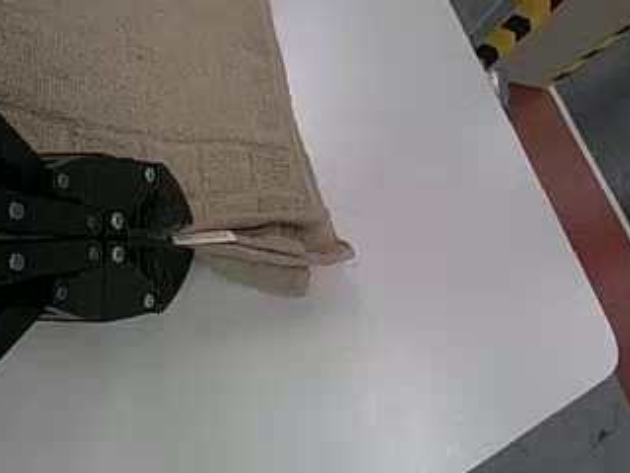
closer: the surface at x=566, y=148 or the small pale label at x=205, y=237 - The small pale label at x=205, y=237.
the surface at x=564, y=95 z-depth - 2838 mm.
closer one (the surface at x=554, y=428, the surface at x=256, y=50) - The surface at x=256, y=50.
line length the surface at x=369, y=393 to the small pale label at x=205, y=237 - 125 mm.
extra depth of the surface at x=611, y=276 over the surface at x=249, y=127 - 1846 mm.
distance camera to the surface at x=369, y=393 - 241 mm.
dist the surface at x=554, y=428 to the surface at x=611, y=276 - 1042 mm.
